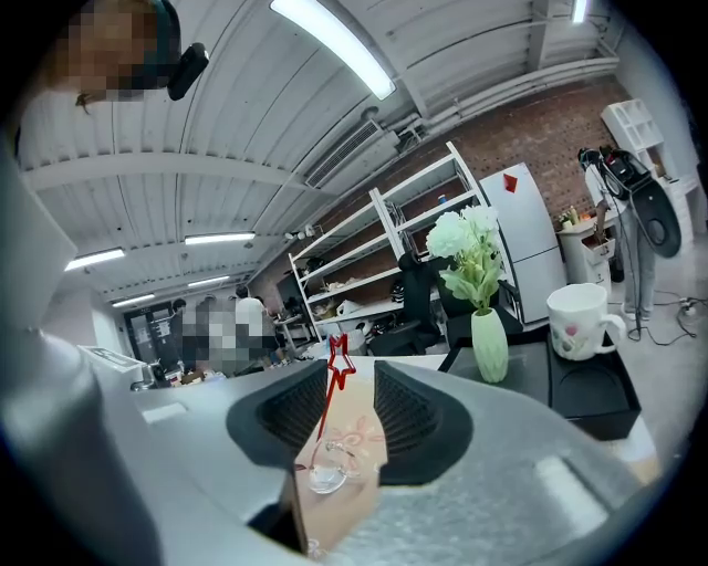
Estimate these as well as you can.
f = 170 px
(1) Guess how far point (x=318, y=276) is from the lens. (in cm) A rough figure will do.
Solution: About 313 cm from the camera.
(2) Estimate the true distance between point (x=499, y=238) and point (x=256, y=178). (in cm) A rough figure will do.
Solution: 268 cm or so.
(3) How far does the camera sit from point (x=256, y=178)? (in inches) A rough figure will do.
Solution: Its depth is about 67 in.
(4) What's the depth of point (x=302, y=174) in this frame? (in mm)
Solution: Close to 2241 mm.
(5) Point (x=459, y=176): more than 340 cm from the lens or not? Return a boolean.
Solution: False
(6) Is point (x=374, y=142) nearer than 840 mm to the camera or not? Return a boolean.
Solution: False
